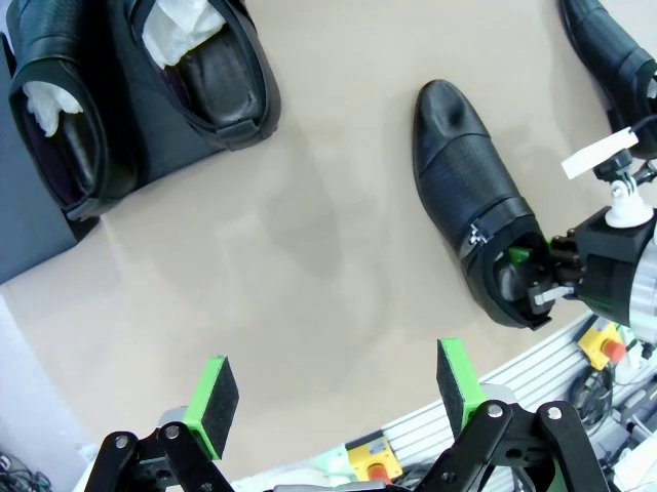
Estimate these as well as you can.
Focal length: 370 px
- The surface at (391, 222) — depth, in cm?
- 39.7 centimeters
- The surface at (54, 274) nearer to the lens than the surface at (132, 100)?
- Nope
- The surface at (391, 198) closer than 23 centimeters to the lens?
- Nope
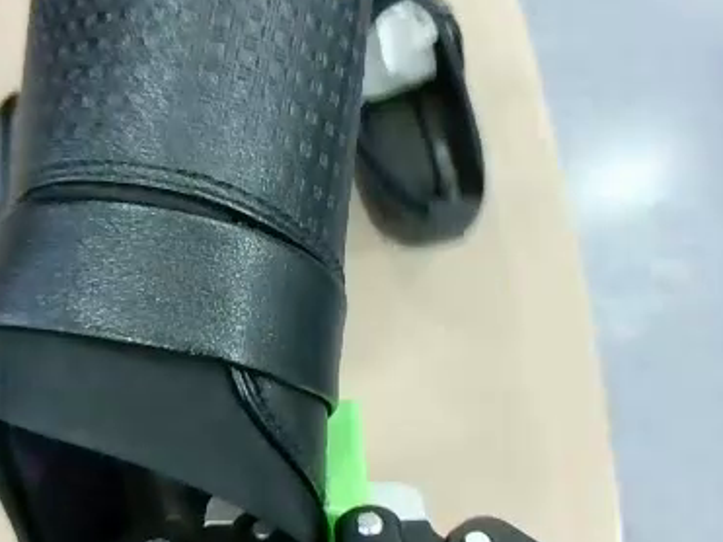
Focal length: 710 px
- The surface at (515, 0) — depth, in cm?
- 42.7 centimeters
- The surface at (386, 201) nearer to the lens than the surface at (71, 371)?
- Nope
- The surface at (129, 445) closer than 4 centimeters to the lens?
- Nope
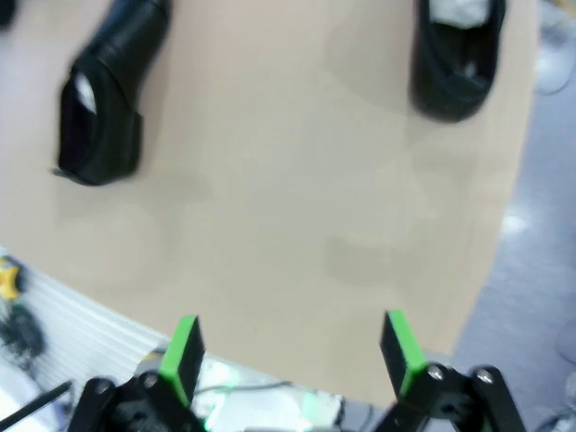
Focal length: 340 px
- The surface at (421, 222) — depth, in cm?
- 30.3 centimeters
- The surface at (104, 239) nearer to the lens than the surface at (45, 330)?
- Yep
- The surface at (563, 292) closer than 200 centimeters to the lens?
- Yep
